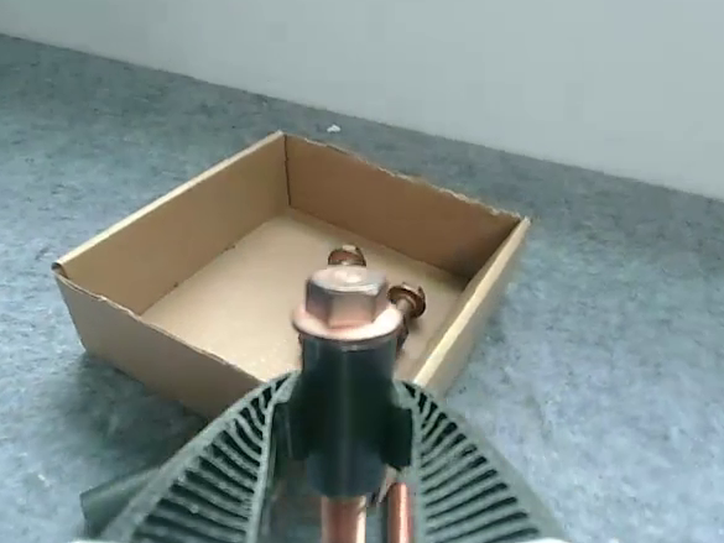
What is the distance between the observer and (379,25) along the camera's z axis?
0.426 metres

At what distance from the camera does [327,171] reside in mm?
329

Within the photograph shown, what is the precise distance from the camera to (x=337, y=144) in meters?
0.434

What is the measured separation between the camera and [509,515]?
81 mm

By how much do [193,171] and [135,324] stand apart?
196 mm

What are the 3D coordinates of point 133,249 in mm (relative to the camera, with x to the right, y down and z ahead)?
(-103, -10, 257)

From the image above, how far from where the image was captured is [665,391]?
0.872 ft

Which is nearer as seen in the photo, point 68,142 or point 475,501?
point 475,501

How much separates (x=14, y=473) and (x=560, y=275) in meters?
0.285

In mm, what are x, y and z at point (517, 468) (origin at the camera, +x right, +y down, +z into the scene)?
(64, 81, 228)

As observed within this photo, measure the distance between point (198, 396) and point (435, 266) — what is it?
6.12 inches

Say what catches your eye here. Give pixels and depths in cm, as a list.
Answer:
- black sleeve (342,416): 10.4 cm
- copper bolt (347,297): 9.8 cm

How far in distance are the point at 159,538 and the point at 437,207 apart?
0.813 feet

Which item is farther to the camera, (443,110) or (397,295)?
(443,110)

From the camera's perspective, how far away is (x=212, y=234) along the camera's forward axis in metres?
0.303

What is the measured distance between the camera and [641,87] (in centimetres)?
39.1

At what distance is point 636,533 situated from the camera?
20.9cm

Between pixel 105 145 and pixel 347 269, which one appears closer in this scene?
pixel 347 269
